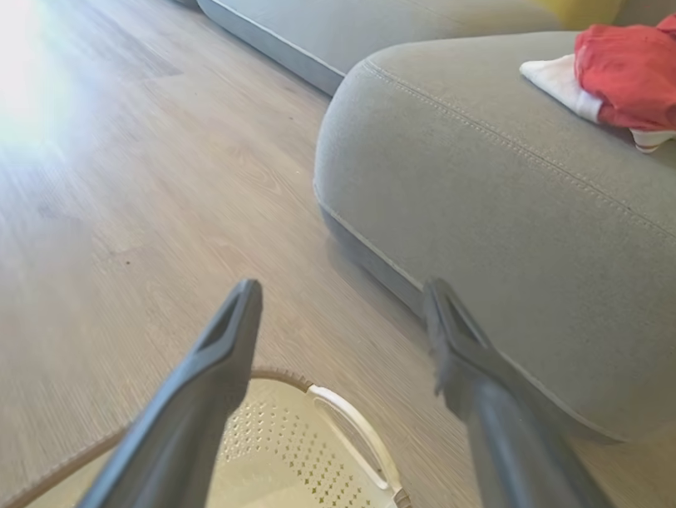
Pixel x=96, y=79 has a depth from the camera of 1.056 metres.
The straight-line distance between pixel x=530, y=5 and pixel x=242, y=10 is 0.865 metres.
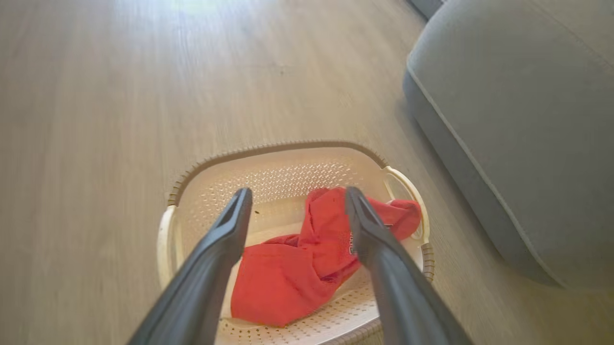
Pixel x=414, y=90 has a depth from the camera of 0.558 metres.
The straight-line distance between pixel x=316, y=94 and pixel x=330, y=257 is 0.426 metres.
